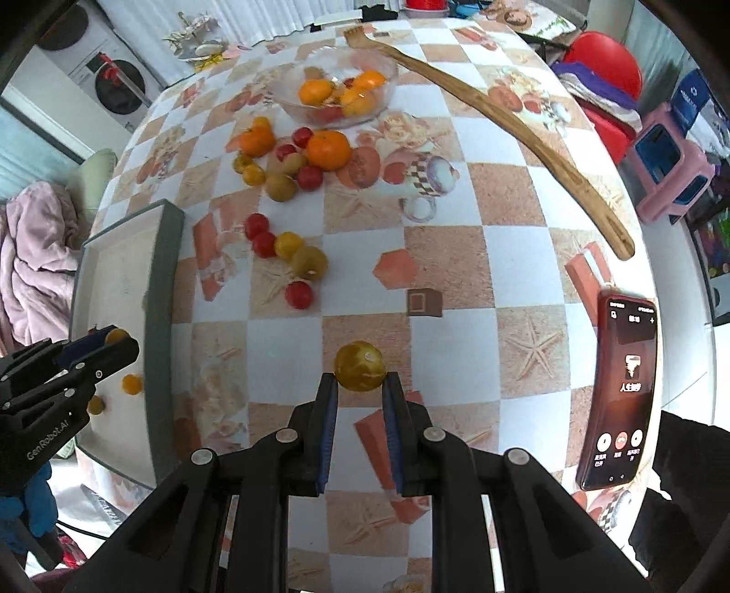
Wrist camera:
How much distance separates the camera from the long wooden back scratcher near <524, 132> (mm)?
199 mm

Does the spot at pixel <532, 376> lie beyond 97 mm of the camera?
yes

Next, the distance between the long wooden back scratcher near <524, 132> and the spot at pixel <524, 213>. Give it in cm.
9.8 cm

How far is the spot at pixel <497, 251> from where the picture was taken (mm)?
194 mm

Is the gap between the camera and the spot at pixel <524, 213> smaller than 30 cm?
yes

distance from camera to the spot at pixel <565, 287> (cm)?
17.8 cm

